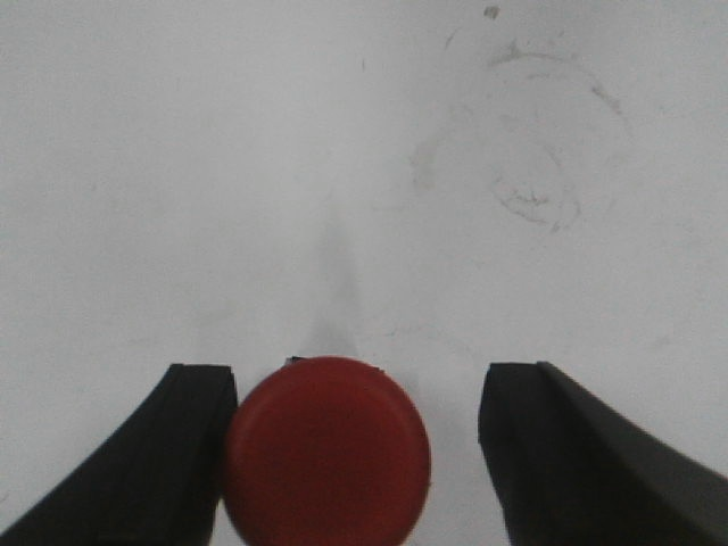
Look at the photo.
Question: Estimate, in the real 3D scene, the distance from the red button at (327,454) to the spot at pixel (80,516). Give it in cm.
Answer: 4.1

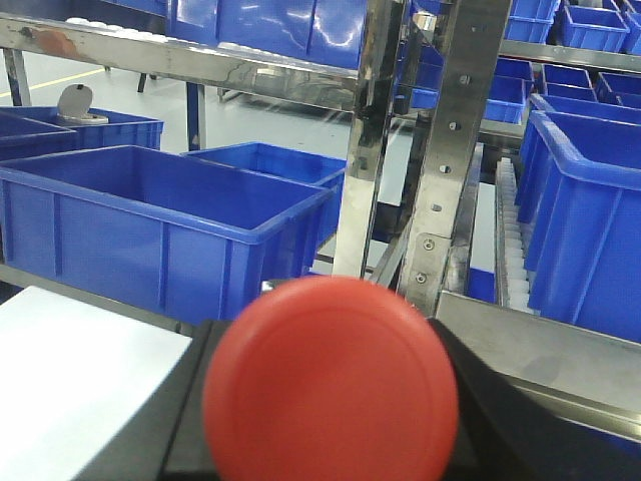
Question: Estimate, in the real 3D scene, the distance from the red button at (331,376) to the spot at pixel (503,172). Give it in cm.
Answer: 116.1

